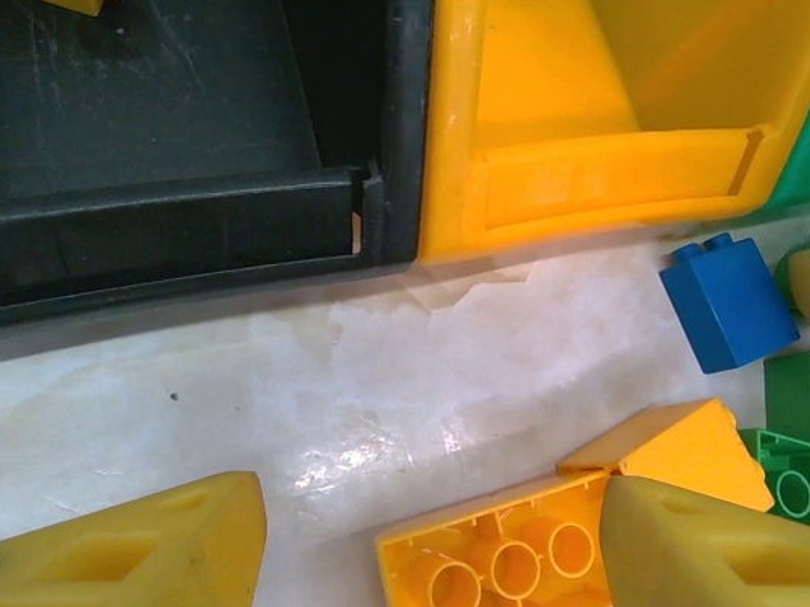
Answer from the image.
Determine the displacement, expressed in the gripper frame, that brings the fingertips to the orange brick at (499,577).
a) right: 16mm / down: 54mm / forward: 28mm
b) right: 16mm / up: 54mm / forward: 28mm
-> a
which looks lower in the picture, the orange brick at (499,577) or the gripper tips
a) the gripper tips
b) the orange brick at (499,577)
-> b
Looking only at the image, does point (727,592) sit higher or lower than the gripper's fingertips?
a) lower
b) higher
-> a
